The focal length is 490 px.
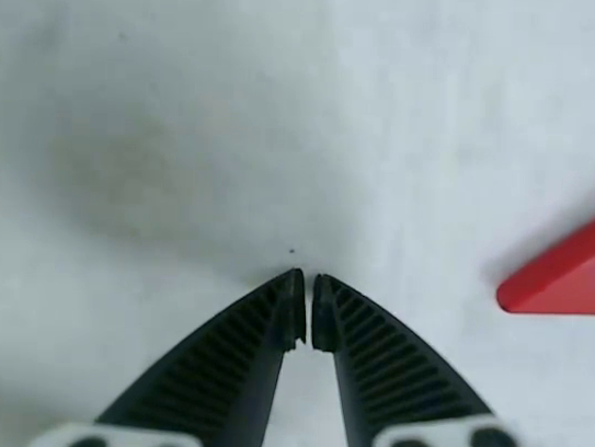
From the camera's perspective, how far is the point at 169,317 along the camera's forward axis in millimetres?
136

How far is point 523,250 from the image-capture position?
0.362ft

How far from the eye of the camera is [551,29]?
85 mm

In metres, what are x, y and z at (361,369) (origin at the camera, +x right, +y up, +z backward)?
(0.012, -0.028, -0.095)

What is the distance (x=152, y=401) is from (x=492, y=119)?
82mm

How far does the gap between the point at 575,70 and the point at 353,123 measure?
0.139 ft

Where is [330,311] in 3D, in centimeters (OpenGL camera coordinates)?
(0.8, -2.0, -11.3)

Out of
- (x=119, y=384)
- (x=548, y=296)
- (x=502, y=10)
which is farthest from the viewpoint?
(x=119, y=384)

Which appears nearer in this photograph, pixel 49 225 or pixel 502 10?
pixel 502 10

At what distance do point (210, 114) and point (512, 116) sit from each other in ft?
0.199

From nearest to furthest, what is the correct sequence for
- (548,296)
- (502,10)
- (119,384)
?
(502,10) < (548,296) < (119,384)

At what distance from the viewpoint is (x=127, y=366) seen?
0.150m

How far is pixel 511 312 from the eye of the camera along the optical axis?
0.114 m

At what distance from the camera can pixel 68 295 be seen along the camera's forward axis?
5.39 inches

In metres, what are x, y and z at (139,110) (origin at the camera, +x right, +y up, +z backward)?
(-0.033, 0.023, -0.105)

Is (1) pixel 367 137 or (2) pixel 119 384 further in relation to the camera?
(2) pixel 119 384

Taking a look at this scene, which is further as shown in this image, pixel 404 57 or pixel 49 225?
pixel 49 225

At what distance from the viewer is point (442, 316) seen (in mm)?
124

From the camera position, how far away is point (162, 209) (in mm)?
117

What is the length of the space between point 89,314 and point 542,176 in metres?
0.120

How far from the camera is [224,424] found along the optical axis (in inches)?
3.35

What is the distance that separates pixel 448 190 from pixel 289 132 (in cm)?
3.6

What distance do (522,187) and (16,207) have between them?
11.6 centimetres
